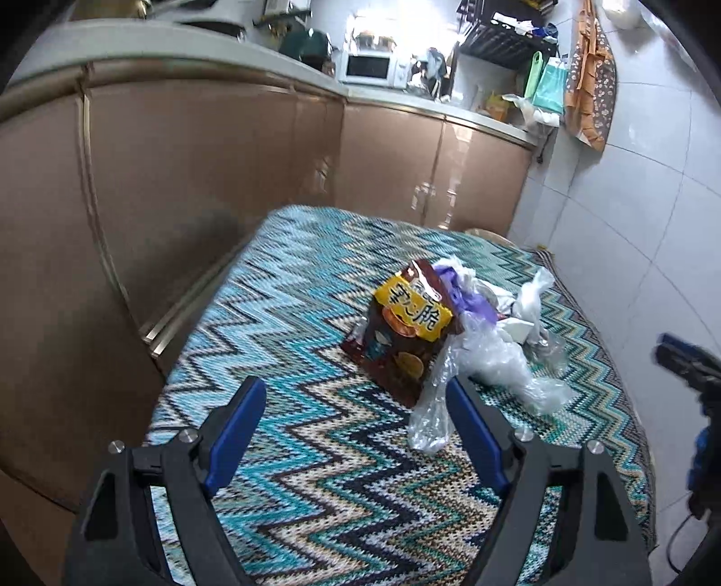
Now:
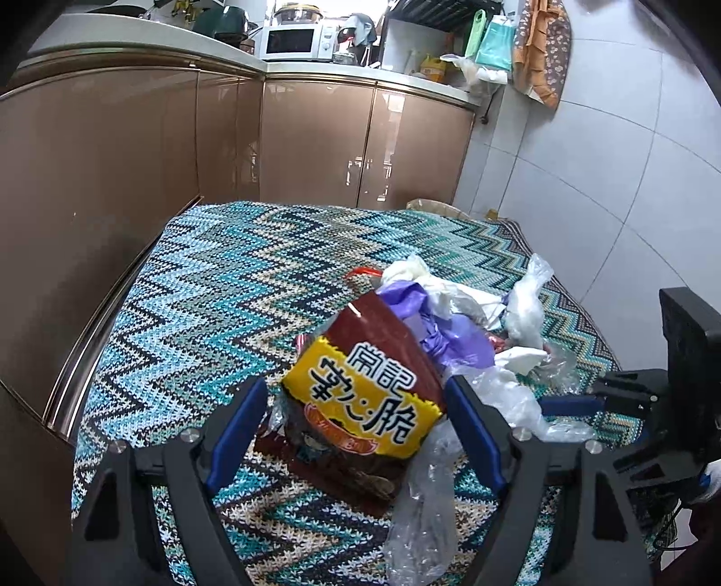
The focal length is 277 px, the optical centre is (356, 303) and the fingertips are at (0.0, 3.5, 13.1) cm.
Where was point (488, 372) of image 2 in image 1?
[489, 324]
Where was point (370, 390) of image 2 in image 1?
[419, 300]
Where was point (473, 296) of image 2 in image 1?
[492, 289]
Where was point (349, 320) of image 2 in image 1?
[413, 268]
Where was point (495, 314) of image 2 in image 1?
[507, 304]
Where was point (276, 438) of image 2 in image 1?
[354, 345]
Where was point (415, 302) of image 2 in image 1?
[449, 276]
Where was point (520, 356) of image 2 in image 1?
[515, 323]
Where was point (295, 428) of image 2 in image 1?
[371, 329]
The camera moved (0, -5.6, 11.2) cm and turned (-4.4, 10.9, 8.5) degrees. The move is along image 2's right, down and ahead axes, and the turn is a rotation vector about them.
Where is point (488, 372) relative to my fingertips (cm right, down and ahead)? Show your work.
Match in image 1: (489, 324)
Lens distortion: too large to triangulate
Depth by eye ≈ 15.1 cm
Right of the camera ≈ 8.0 cm
Down from the camera ≈ 4.2 cm
Offset = (right, down, depth) − fingertips = (8.0, 4.2, 15.1) − (0.0, 3.5, 13.1) = (8.0, 0.7, 2.0) cm
Would closing now pinch that exact spot? no
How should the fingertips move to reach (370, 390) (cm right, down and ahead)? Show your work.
Match in image 1: (419, 300)
Lens distortion: small
Without the rotation = (419, 300) rotated by (4.4, -10.9, -8.5) degrees = (363, 274)
Disparity in y = 274 − 390 = -116 px
Pixels from centre = 274 − 303 = -29 px
Depth = (focal length × move down − pixels from centre × move ahead) ÷ disparity = (277 × (-5.6) − (-29) × 11.2) ÷ (-116) = (-1551.2 − (-324.8)) ÷ (-116) = -1226.4 ÷ (-116) = 10.6 cm
Right of the camera = (x − centre x) × depth ÷ focal length = (370 − 356) × 10.6 ÷ 277 = 0.5 cm
Down from the camera = (y − centre y) × depth ÷ focal length = (390 − 303) × 10.6 ÷ 277 = 3.3 cm
Offset = (right, down, depth) − fingertips = (0.5, 3.3, 10.6) − (0.0, 3.5, 13.1) = (0.5, -0.2, -2.5) cm
Would closing now pinch that exact spot? yes
